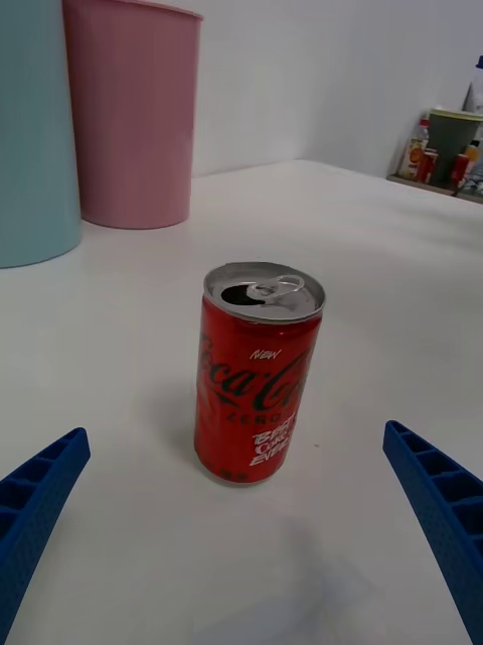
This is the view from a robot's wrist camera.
Query: Tell which is farther away: the point at (395, 530) or the point at (428, 455). Reply in plain English.
Result: Looks like the point at (395, 530).
Query: what is distance between the point at (142, 310) and the point at (439, 145)
In cm, please. Reply in plain English.
Result: approx 153 centimetres
Query: How far back from the lens is the point at (142, 310) (cm)? Reply in plain English.
Result: That's 34 centimetres.
Query: I'm wondering how far the point at (188, 380) is from the point at (428, 455). In cm, please. Reply in plain English.
Result: I'd say 17 centimetres.
Query: In terms of distance from the camera, does the point at (439, 145) exceed the point at (251, 156)?
Result: Yes
